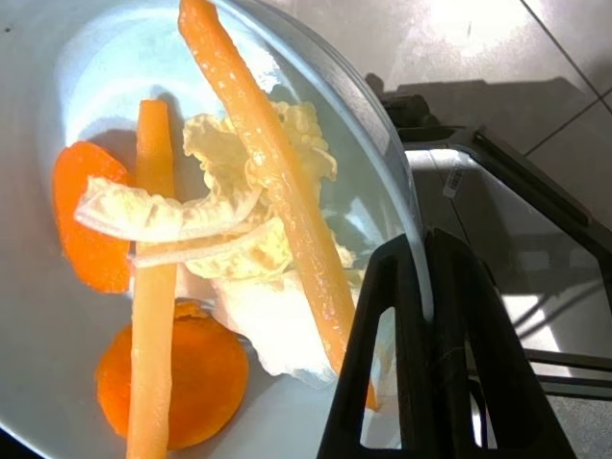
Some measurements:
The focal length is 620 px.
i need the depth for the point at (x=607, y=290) Around 524mm
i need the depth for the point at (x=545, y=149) Around 734mm
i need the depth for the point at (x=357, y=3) Around 773mm
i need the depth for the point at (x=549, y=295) Around 537mm
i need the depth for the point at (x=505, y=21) Around 700mm
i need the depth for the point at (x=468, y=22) Around 720mm
